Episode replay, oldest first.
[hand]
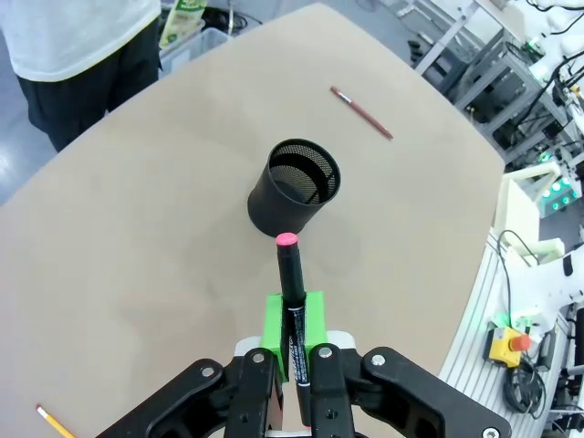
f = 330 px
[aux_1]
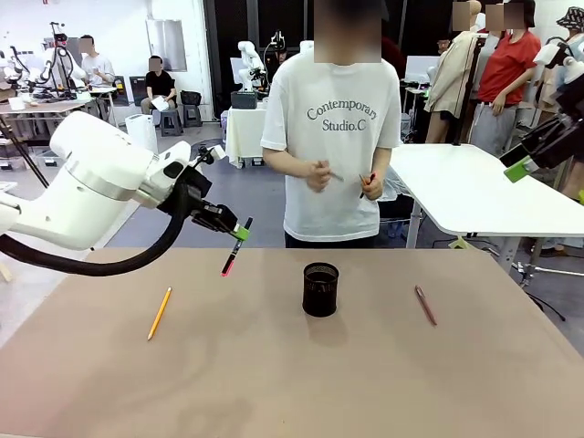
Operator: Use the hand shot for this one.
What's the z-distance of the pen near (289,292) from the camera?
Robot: The camera is 0.139m from the pen near (289,292).
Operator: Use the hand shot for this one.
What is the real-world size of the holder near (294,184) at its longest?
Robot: Somewhere around 0.123m.
